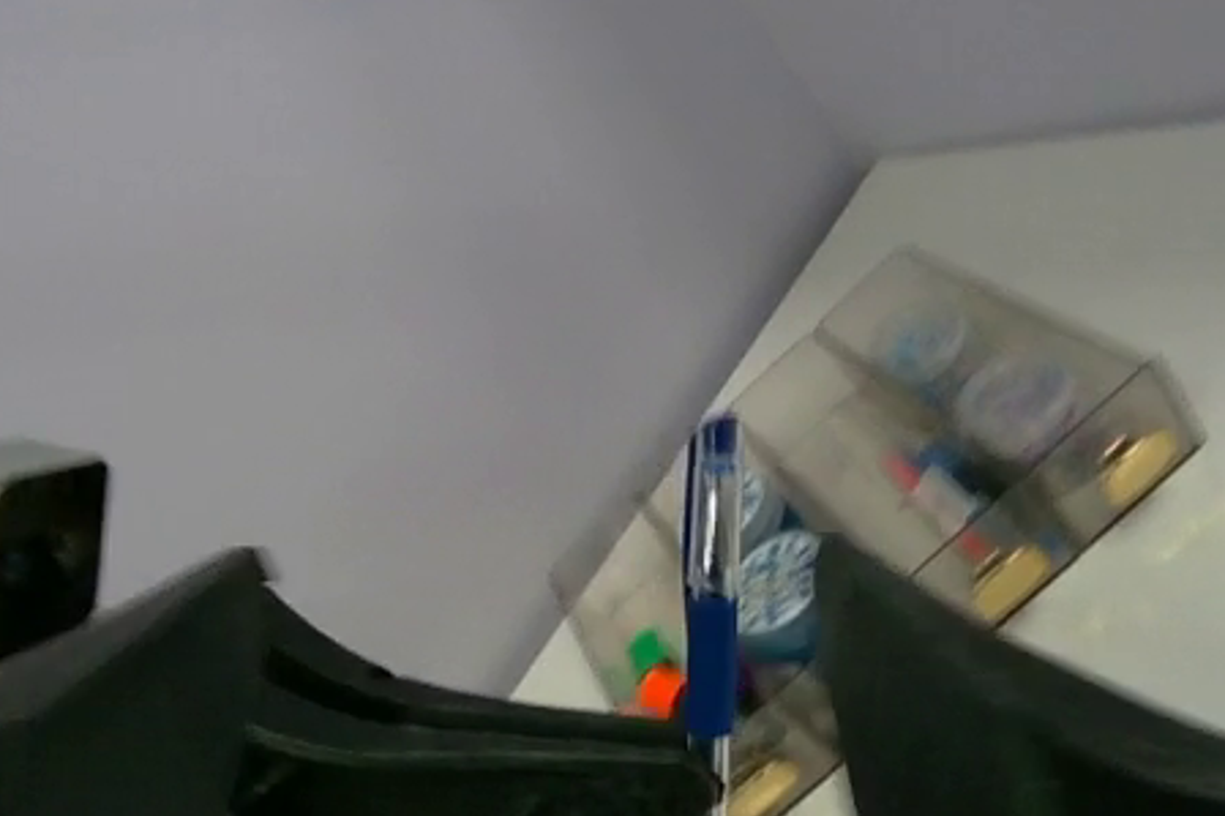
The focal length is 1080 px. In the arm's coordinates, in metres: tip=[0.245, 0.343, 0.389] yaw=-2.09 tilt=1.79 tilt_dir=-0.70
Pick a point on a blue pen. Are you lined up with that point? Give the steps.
Blue pen: at (713, 465)
Going straight down, the gripper lands: below the image
Offset right in the image ≈ 0.009 m
Offset up in the image ≈ 0.059 m
Image right, in the arm's axes = (cos(yaw), sin(yaw)) = (cos(-2.09), sin(-2.09)) = (-0.496, -0.868)
Image up, in the arm's axes = (-sin(yaw), cos(yaw)) = (0.868, -0.496)
Move = offset right · image right + offset up · image up = 0.009 · (-0.496, -0.868) + 0.059 · (0.868, -0.496) = (0.047, -0.037) m
New position = tip + move = (0.245, 0.343) + (0.047, -0.037) = (0.292, 0.306) m
Length of the move = √(0.047² + (-0.037)²) = 0.060 m
Lined up (within 0.02 m)? 0.060 ≥ 0.02, so no
